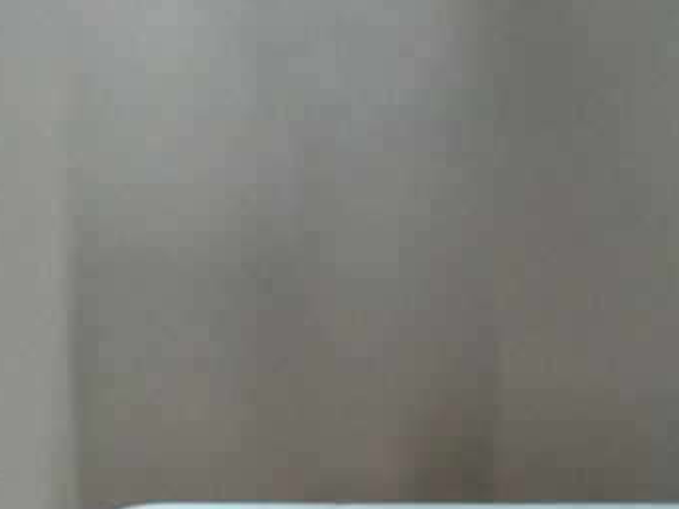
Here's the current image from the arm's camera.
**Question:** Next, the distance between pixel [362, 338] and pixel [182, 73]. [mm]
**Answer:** 123

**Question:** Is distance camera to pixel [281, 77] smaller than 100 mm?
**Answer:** no

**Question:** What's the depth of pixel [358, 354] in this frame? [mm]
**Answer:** 303

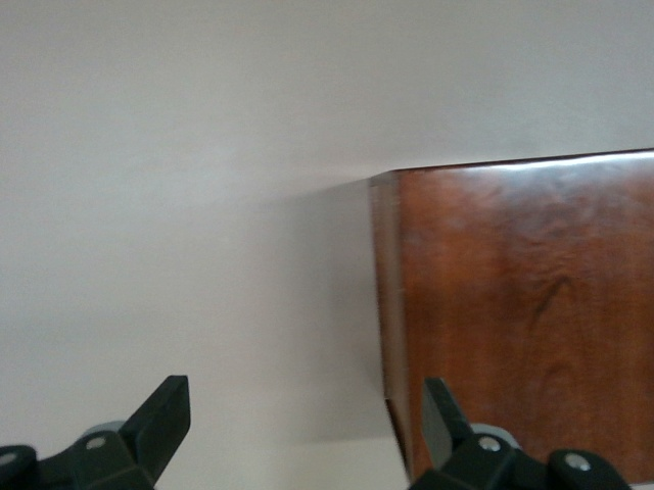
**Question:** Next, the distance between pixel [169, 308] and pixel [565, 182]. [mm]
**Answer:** 541

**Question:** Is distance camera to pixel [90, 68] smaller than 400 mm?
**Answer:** no

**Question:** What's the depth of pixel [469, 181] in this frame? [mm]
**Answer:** 367

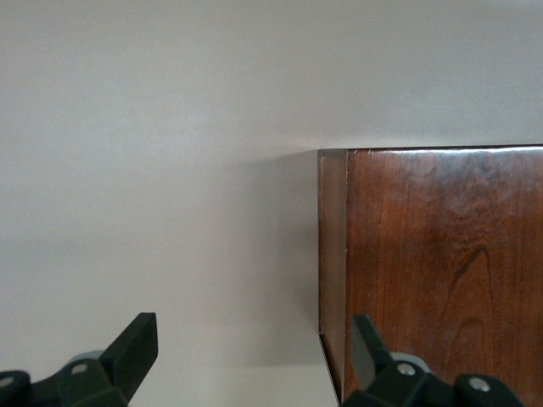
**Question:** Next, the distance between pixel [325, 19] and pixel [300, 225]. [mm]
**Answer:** 346

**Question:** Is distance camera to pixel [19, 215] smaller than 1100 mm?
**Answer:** yes

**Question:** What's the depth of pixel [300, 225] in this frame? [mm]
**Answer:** 587

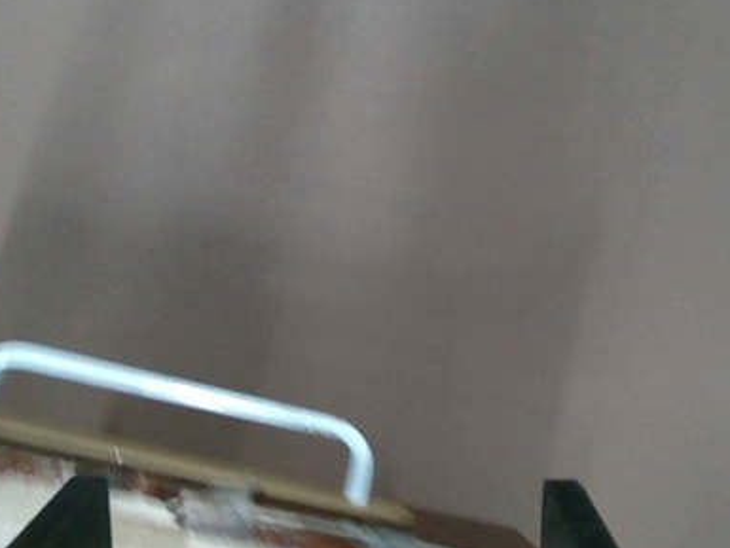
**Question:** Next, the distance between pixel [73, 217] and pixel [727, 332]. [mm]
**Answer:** 413

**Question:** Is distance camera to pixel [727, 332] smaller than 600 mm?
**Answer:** yes

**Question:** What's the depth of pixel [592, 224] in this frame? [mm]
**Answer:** 461

